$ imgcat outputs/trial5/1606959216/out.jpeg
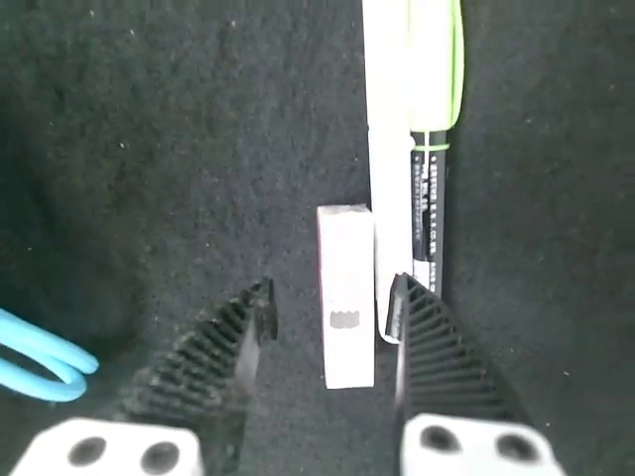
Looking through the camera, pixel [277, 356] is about 0.163 metres away.
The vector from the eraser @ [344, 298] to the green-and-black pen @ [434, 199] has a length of 0.041 metres.
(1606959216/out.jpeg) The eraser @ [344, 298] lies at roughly 0.141 metres from the camera.
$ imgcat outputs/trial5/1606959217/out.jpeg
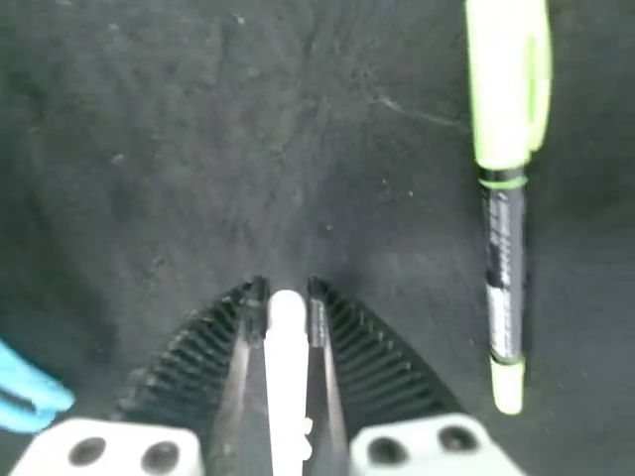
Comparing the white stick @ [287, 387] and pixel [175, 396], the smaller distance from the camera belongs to pixel [175, 396].
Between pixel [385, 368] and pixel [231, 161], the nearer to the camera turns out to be pixel [385, 368].
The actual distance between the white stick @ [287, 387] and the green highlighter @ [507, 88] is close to 0.097 metres.
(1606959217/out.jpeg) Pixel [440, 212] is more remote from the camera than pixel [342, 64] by 0.020 metres.
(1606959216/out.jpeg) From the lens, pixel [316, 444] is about 0.175 metres away.
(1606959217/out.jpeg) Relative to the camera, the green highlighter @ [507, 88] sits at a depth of 0.101 metres.
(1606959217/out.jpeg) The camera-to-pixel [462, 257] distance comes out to 0.137 metres.
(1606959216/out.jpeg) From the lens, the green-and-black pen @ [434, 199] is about 0.135 metres away.
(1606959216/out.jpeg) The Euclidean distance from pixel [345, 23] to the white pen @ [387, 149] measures 0.038 metres.
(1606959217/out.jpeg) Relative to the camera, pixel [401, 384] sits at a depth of 0.091 metres.
